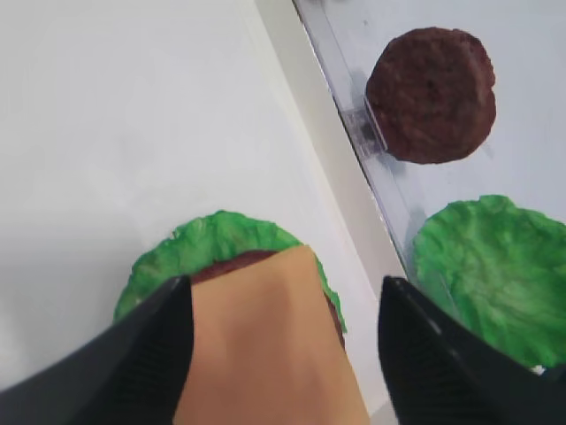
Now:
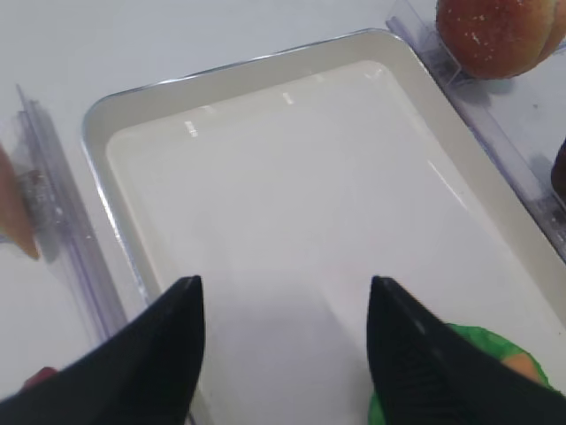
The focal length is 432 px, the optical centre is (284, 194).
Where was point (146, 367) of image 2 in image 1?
on the gripper
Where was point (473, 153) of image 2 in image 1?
[299, 42]
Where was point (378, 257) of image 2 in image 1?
[175, 131]
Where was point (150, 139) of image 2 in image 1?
out of view
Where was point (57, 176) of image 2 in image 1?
out of view
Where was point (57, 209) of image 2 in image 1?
out of view
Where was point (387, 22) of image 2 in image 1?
out of view
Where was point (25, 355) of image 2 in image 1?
out of view
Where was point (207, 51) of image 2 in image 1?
out of view
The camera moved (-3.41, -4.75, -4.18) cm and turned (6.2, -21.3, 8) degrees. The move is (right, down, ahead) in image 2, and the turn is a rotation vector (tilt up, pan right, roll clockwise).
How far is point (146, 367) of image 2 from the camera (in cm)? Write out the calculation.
Match in image 1: it moves with the camera, so can't triangulate
Depth by eye: about 7.5 cm
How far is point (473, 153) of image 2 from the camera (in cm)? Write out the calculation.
Match in image 1: (299, 42)
Lens distortion: small
Without the rotation = (299, 42) rotated by (-6.2, 21.3, -8) degrees = (446, 71)
Disparity in y = 71 - 153 = -82 px
Pixels from centre = 71 - 194 = -123 px
Depth = (focal length * move down - pixels from centre * move ahead) / disparity = (432 * (-4.75) - (-123) * (-4.18)) / (-82) = (-2052 - 514.14) / (-82) = -2566.14 / (-82) = 31.3 cm
